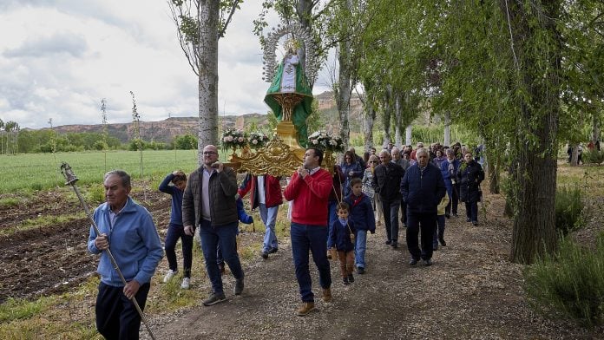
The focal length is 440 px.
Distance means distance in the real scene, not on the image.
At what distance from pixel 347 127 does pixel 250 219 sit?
7800mm

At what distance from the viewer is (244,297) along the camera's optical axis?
6.09 metres

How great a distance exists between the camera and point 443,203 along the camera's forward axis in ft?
26.2

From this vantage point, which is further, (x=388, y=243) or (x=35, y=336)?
(x=388, y=243)

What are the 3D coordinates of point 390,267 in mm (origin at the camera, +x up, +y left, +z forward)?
(-1627, -1468, 7391)

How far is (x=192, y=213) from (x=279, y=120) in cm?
363

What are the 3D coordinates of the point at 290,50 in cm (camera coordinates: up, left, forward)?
(234, 23, 868)

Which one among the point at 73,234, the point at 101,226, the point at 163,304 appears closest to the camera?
the point at 101,226

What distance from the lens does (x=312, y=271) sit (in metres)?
7.36

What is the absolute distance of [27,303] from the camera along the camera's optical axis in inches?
247

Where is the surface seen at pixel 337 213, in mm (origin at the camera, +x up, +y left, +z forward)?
(-707, -567, 7152)

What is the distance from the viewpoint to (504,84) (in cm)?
456

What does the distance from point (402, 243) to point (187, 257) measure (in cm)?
461

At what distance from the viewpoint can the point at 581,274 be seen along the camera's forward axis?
4391mm

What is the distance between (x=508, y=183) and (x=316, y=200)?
8.46 ft

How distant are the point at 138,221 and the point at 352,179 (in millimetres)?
4050

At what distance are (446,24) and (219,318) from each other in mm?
4845

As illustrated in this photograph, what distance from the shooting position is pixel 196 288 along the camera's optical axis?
6.55 meters

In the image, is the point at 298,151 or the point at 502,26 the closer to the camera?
the point at 502,26

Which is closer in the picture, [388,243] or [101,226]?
[101,226]

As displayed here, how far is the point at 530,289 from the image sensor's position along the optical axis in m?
4.85

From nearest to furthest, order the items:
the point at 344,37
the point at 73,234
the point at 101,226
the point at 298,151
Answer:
the point at 101,226
the point at 298,151
the point at 73,234
the point at 344,37

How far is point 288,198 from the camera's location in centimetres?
536
